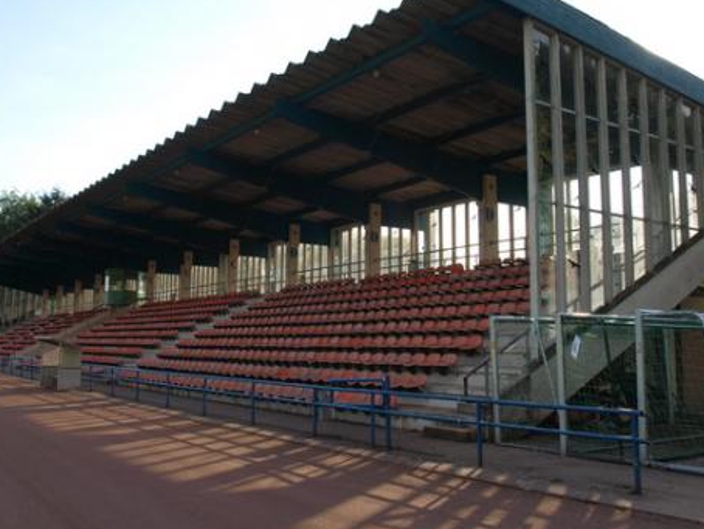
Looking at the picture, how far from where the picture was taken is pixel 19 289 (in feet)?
155

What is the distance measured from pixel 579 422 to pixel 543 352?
1.38 metres

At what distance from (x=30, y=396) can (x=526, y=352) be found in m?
12.7

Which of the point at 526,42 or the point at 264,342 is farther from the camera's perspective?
the point at 264,342

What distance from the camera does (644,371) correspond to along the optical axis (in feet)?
25.5

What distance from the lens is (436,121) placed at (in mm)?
16275

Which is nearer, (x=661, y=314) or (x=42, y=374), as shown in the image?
(x=661, y=314)

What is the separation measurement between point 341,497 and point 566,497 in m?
2.14

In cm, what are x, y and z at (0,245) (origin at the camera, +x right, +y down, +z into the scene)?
(-1768, -94, 3325)

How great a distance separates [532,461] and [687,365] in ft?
9.36

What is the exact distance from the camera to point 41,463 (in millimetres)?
7850

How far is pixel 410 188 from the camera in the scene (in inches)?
865

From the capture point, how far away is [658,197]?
13.5 meters

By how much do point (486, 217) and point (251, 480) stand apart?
13797 mm

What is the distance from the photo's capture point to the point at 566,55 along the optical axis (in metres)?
12.2

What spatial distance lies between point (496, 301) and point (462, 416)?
3.50 metres

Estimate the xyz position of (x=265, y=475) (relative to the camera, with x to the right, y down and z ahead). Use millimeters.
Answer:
(-957, 2344, 7357)

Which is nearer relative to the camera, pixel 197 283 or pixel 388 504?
pixel 388 504

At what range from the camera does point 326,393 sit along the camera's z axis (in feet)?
39.6

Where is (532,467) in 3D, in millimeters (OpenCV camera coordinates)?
(2076, 2335, 7635)

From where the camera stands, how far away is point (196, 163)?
18.3 meters

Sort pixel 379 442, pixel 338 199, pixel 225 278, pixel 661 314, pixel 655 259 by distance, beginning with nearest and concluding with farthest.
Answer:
pixel 661 314 < pixel 379 442 < pixel 655 259 < pixel 338 199 < pixel 225 278

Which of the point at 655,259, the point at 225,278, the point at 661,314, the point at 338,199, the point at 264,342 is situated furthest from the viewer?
the point at 225,278
